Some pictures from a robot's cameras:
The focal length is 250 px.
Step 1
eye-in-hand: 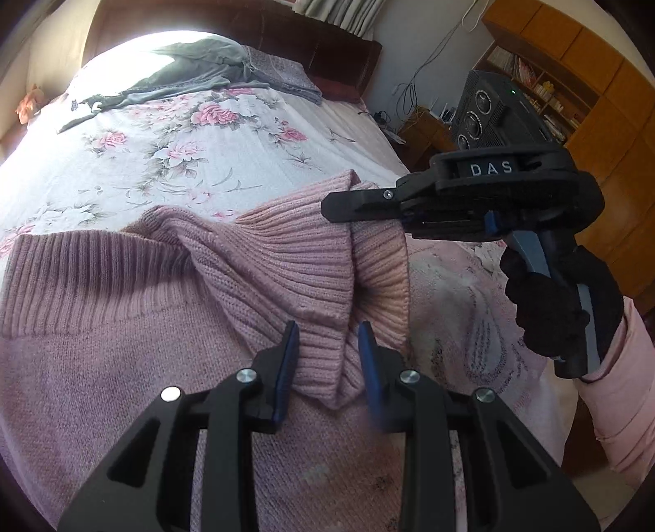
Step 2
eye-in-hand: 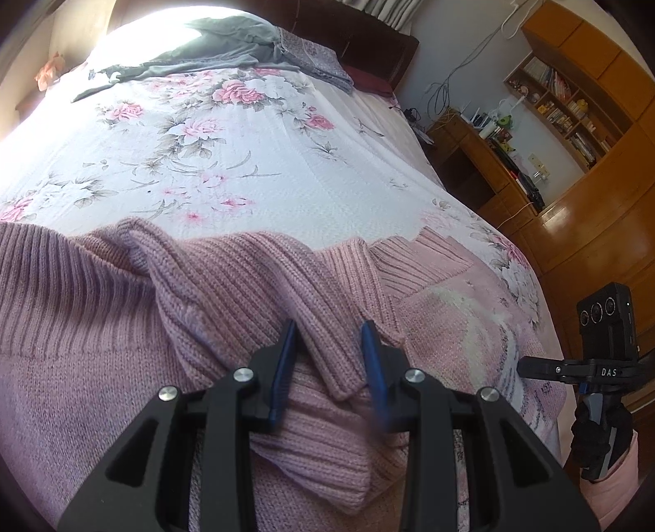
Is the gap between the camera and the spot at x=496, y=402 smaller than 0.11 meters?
Yes.
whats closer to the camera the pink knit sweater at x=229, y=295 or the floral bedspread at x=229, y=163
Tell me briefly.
Should be the pink knit sweater.
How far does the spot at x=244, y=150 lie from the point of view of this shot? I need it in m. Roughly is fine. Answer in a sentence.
The camera is 0.42 meters from the spot at x=244, y=150.
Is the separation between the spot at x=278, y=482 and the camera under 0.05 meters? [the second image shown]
No.
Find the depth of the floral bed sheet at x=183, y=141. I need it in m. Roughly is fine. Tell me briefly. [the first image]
Somewhere near 0.49 meters.
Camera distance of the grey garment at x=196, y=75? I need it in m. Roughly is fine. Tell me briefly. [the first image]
Maybe 0.63 meters.
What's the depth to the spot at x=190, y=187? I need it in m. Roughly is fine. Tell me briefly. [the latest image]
Approximately 0.32 meters.
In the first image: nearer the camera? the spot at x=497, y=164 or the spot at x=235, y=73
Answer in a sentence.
It's the spot at x=497, y=164.
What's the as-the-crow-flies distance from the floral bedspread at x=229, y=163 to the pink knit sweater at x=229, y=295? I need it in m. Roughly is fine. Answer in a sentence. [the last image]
I'd say 0.37 meters.
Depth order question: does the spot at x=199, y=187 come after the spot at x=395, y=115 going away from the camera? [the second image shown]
No.
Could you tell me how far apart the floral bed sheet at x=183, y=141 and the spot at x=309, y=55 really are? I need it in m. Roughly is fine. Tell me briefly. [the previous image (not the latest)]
Straight line: 1.18 meters.
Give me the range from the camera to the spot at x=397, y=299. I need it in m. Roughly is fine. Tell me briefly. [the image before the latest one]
Roughly 0.14 meters from the viewpoint.
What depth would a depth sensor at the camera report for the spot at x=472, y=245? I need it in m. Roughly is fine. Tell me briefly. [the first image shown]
Approximately 0.41 meters.
